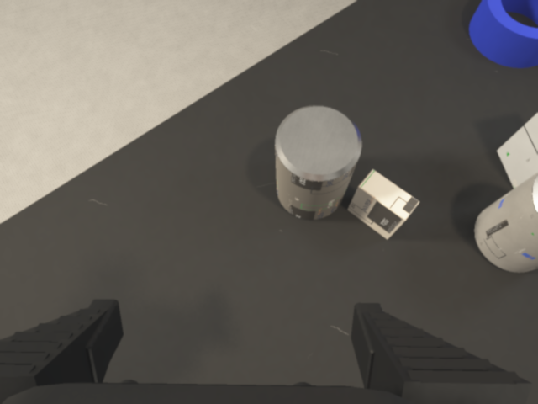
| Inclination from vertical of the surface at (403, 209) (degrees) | 90° |
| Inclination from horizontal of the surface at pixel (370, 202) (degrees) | 90° |
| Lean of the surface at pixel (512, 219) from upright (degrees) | 0° |
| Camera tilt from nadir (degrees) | 21° |
